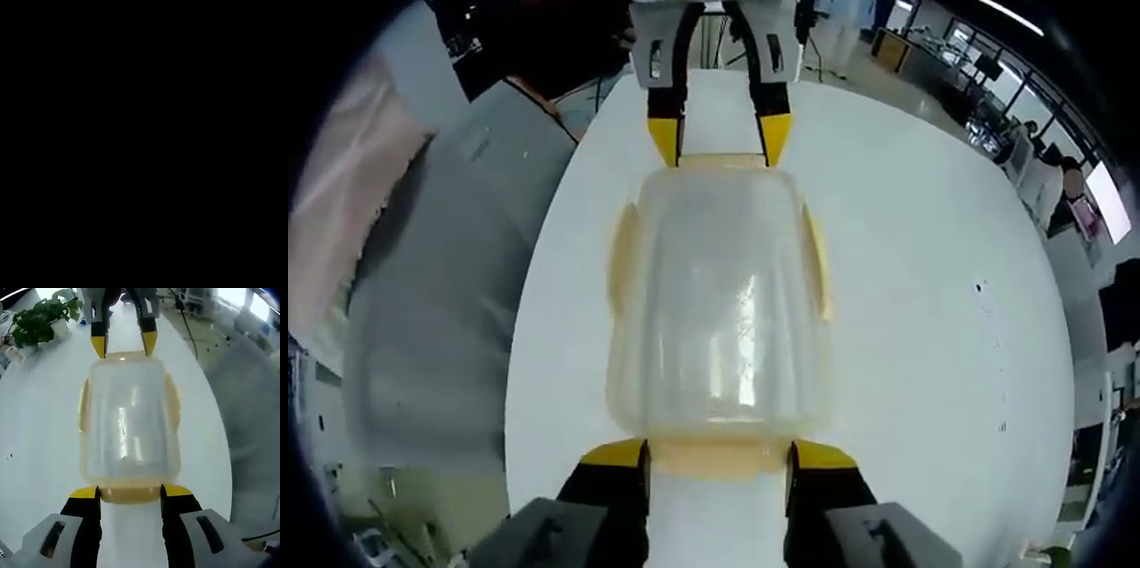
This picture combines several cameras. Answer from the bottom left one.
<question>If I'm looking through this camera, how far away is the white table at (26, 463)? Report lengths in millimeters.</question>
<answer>Estimated at 211 mm.</answer>
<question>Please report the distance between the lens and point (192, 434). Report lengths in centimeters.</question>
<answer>23.0 cm from the camera.</answer>
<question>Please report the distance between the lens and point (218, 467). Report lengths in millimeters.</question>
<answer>Somewhere near 206 mm.</answer>
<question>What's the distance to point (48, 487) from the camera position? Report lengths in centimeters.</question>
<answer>That's 19.4 cm.</answer>
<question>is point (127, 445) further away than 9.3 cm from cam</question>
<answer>Yep</answer>
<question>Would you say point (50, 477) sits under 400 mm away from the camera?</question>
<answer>Yep</answer>
